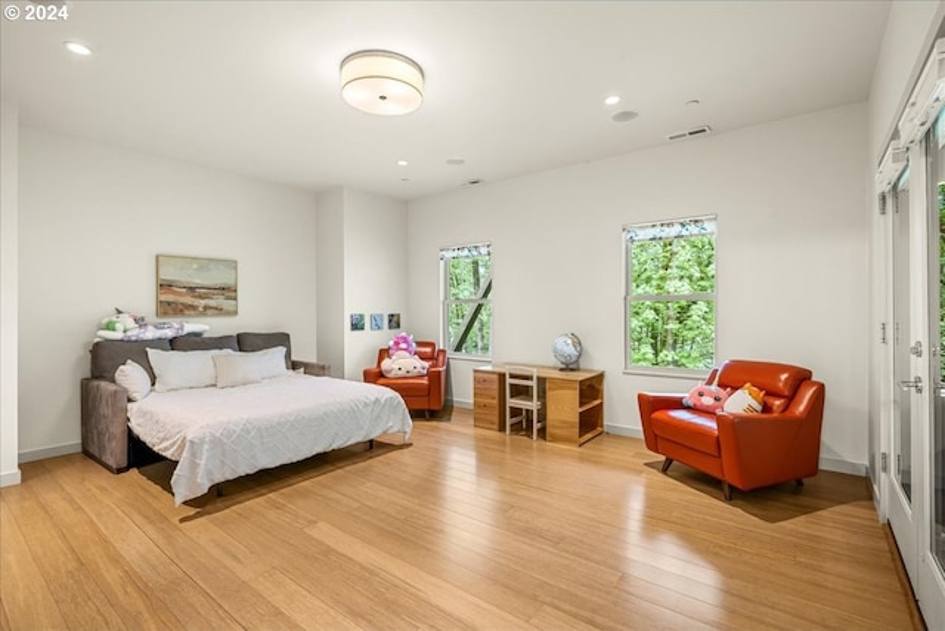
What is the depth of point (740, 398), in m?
3.22
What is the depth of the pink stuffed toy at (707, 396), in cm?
356.2
